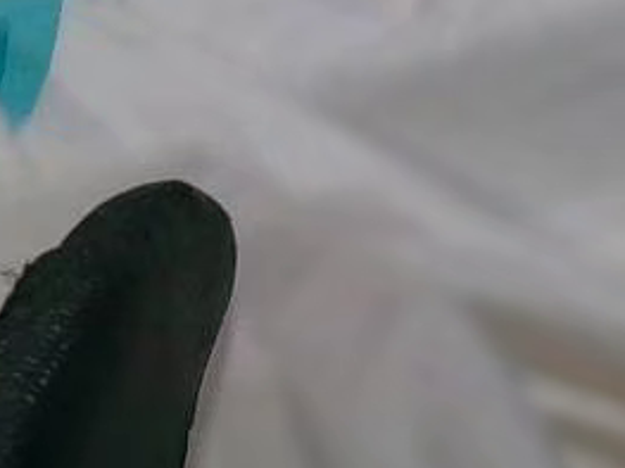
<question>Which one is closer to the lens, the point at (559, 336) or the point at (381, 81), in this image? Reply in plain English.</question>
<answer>The point at (559, 336) is nearer.</answer>
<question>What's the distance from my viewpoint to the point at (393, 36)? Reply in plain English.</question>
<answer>Somewhere near 18 centimeters.</answer>
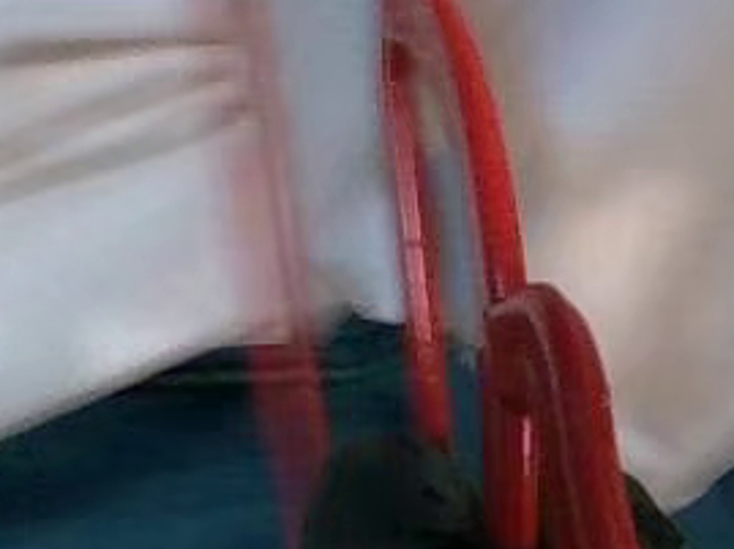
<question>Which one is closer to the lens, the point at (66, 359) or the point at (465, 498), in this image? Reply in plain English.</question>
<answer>The point at (465, 498) is nearer.</answer>
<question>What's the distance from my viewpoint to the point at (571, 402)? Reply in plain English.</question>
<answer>Somewhere near 7 centimeters.</answer>
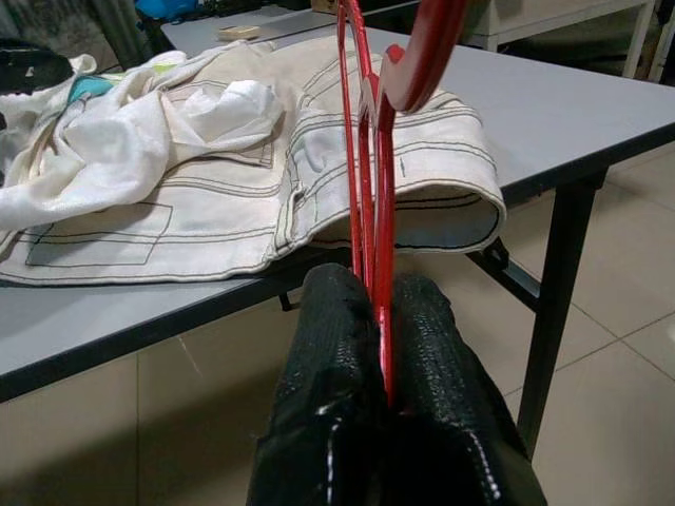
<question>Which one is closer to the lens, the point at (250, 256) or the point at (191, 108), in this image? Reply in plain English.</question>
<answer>The point at (250, 256) is nearer.</answer>
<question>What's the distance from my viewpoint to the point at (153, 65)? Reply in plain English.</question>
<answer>Somewhere near 62 centimeters.</answer>
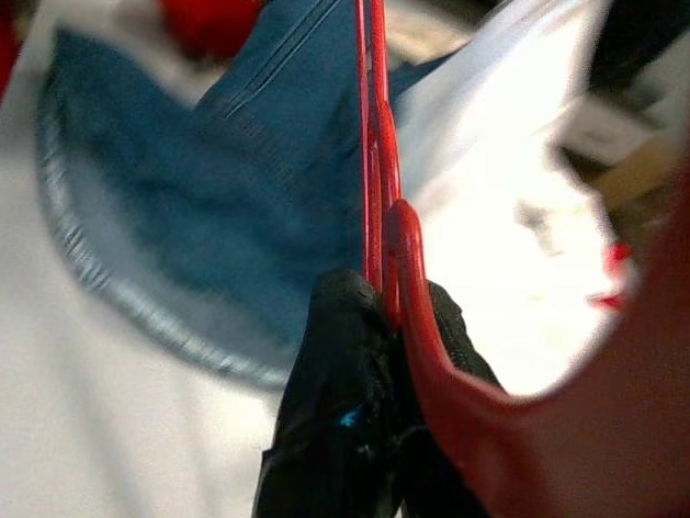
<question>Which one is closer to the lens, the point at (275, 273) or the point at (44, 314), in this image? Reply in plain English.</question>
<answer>The point at (44, 314) is nearer.</answer>
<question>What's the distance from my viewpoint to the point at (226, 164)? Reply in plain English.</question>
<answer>Somewhere near 29 centimeters.</answer>
